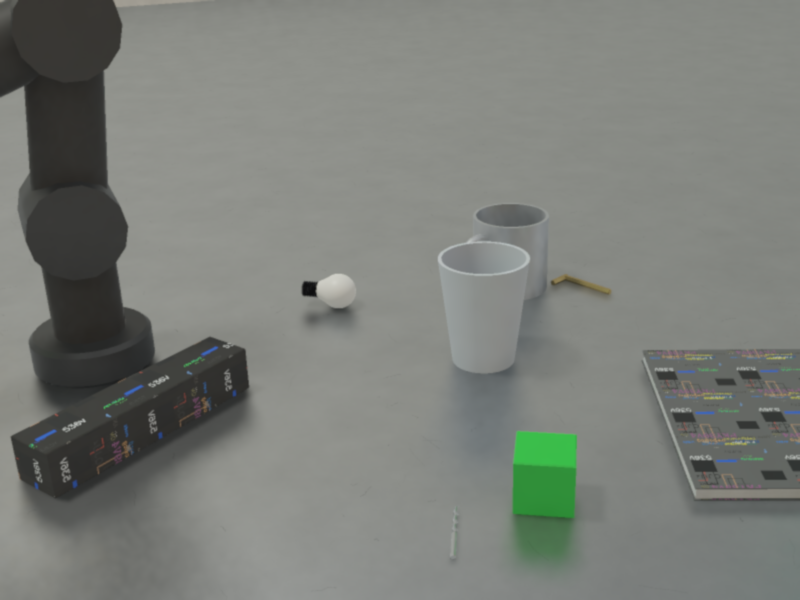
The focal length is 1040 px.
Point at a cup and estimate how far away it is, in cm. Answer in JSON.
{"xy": [483, 302], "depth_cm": 89.4}
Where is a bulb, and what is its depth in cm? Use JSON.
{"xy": [331, 290], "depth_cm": 105.1}
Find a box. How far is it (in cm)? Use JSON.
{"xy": [128, 416], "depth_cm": 81.1}
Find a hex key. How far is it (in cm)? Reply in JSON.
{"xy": [580, 283], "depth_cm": 110.3}
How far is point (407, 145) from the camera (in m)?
1.632
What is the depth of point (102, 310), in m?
0.929
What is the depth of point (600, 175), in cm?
145.9
